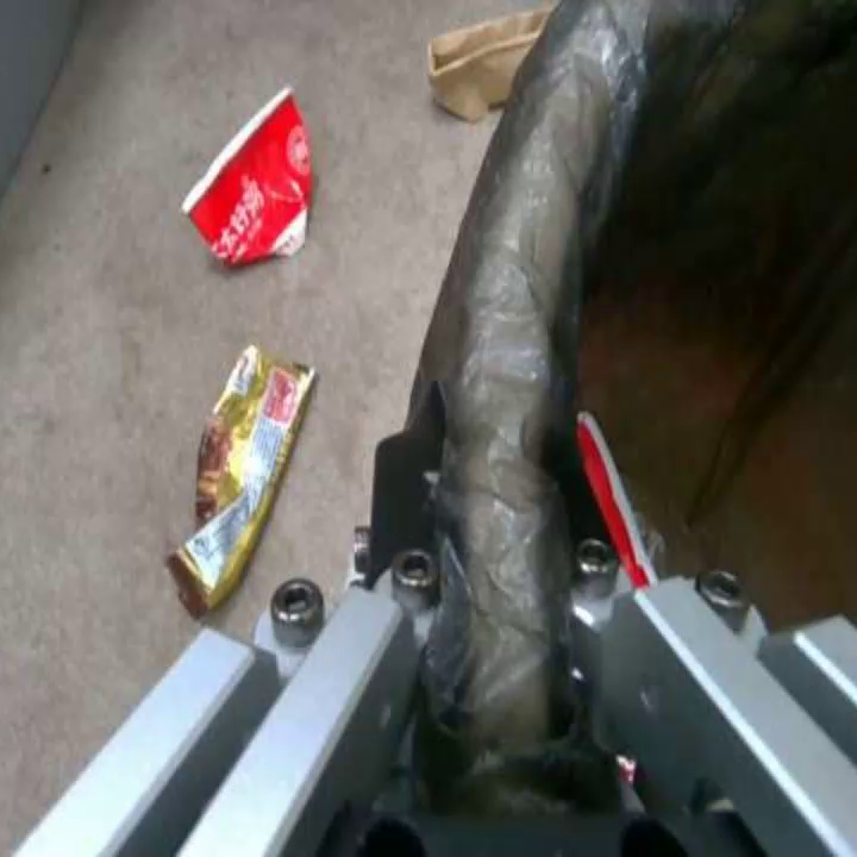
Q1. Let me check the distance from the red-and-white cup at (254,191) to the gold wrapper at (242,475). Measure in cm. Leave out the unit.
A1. 25.4

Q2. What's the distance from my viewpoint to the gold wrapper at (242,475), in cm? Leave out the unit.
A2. 48.0

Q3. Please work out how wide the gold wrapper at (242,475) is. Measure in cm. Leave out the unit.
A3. 6.4

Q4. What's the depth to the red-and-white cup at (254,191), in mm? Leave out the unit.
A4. 611

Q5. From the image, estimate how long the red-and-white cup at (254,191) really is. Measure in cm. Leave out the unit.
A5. 15.1

